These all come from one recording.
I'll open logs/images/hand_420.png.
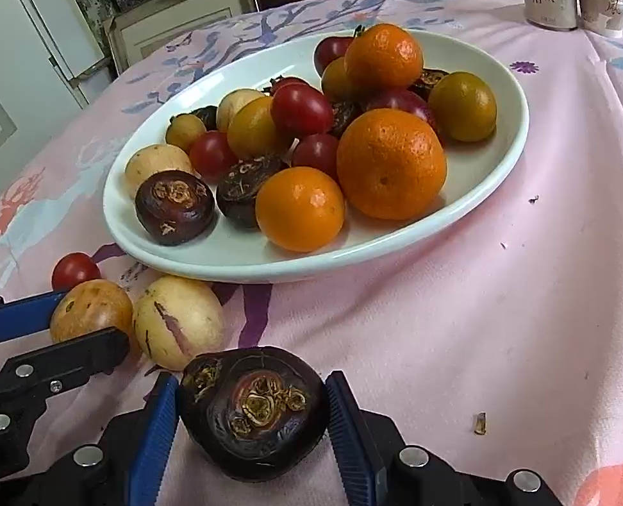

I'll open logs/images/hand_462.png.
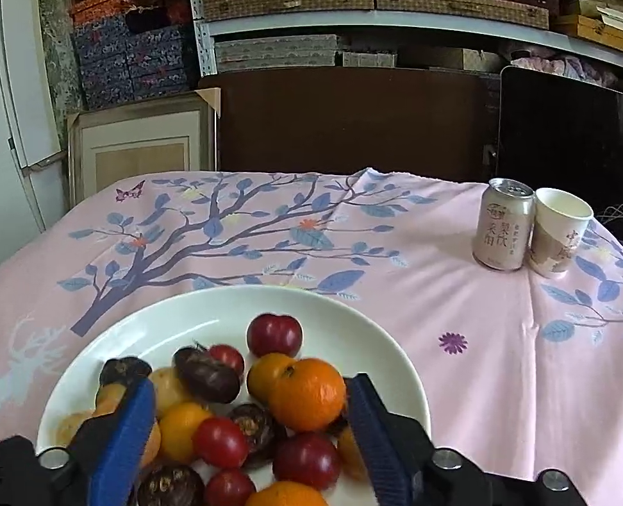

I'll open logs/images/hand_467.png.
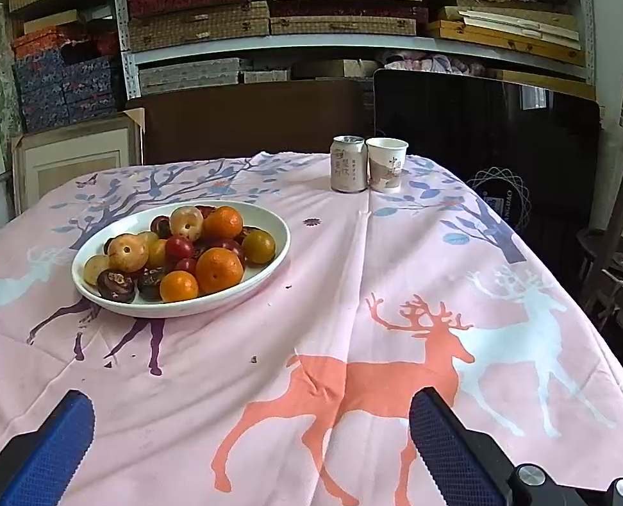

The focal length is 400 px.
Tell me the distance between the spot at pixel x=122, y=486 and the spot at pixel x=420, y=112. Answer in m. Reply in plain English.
The direct distance between the spot at pixel x=122, y=486 and the spot at pixel x=420, y=112 works out to 1.357 m.
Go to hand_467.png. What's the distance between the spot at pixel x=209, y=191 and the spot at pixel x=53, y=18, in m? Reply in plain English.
The distance separating the spot at pixel x=209, y=191 and the spot at pixel x=53, y=18 is roughly 1.449 m.
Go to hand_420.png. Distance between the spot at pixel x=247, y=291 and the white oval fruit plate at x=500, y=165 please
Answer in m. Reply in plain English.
The estimated distance from the white oval fruit plate at x=500, y=165 to the spot at pixel x=247, y=291 is 0.121 m.
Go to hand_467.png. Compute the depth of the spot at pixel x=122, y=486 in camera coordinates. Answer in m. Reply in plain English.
The spot at pixel x=122, y=486 lies at roughly 0.191 m from the camera.
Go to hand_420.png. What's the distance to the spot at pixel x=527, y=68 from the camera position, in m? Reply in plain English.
Along the camera's viewing axis, the spot at pixel x=527, y=68 is 0.263 m out.
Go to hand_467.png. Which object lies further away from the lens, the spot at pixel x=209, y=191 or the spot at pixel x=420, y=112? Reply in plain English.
Of the spot at pixel x=209, y=191 and the spot at pixel x=420, y=112, the one with the larger depth is the spot at pixel x=420, y=112.
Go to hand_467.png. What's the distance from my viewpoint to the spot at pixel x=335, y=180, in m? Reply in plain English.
The distance from the camera to the spot at pixel x=335, y=180 is 0.682 m.
